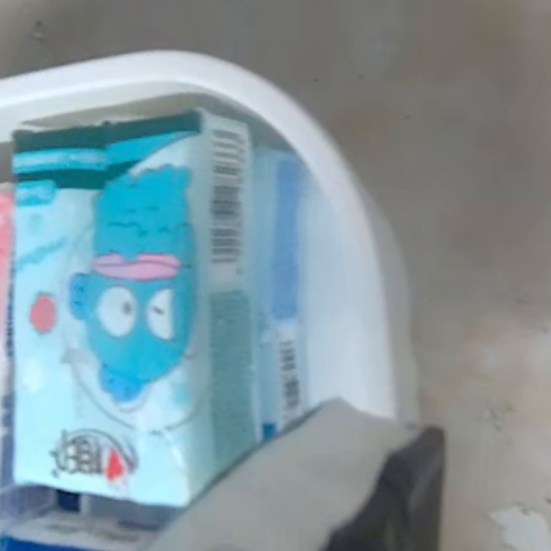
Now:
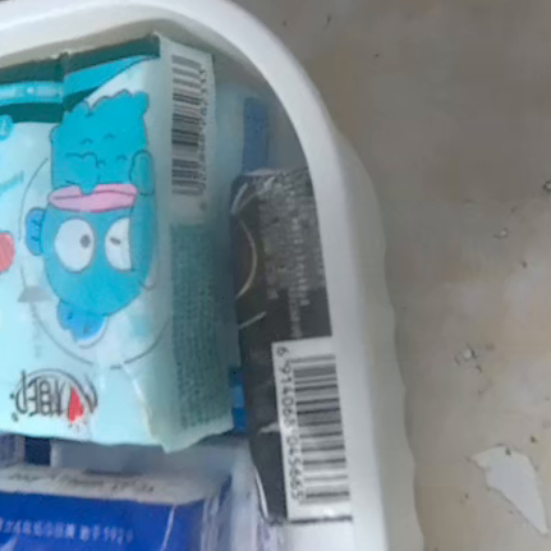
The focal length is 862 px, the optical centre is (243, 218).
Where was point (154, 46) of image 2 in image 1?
[195, 122]
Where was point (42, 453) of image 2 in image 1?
[74, 500]
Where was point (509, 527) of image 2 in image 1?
out of view
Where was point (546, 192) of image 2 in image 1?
out of view
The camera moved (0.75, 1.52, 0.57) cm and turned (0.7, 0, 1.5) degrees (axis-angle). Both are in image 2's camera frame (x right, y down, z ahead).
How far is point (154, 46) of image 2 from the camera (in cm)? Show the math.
In image 1: (195, 122)
Lens distortion: small, but non-square pixels can throw off triangulation
Estimated depth: about 16.3 cm
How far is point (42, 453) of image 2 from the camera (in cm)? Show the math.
In image 1: (74, 500)
Lens distortion: small, but non-square pixels can throw off triangulation
Estimated depth: about 18.0 cm
